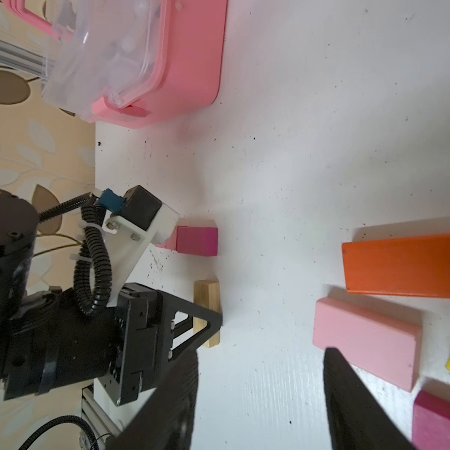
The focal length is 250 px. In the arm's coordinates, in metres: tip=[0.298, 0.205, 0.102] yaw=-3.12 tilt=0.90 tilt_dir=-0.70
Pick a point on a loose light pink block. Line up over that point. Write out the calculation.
Loose light pink block: pixel (367, 342)
Where the gripper would land: (350, 320)
Gap right in the picture ≈ 0.010 m
Gap up in the picture ≈ -0.010 m
Picture right, in the arm's axes = (cos(yaw), sin(yaw)) = (cos(-3.12), sin(-3.12)) = (-1.000, -0.022)
Picture up, in the arm's axes = (-sin(yaw), cos(yaw)) = (0.022, -1.000)
Move = gap right × picture right + gap up × picture up = 0.010 × (-1.000, -0.022) + (-0.010) × (0.022, -1.000) = (-0.010, 0.010) m
New position = tip + move = (0.298, 0.205) + (-0.010, 0.010) = (0.288, 0.215) m
Length of the move = √((-0.010)² + 0.010²) = 0.014 m
Lined up before the move (within 0.02 m)? 0.014 < 0.02, so yes
